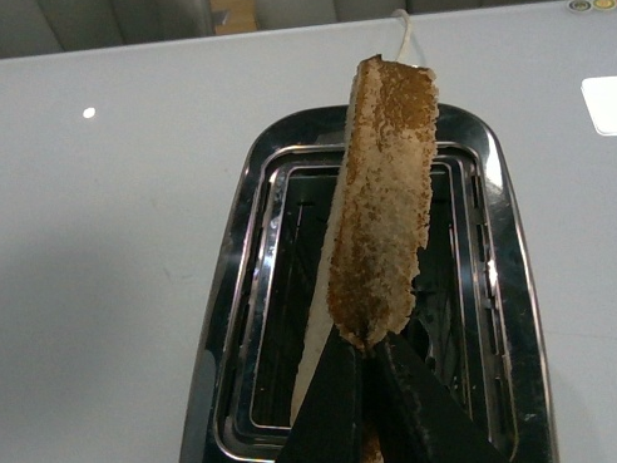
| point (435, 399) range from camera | 7.5 centimetres |
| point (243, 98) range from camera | 62.1 centimetres |
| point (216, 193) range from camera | 54.0 centimetres |
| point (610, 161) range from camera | 48.9 centimetres |
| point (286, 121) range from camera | 31.5 centimetres |
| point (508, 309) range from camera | 22.1 centimetres |
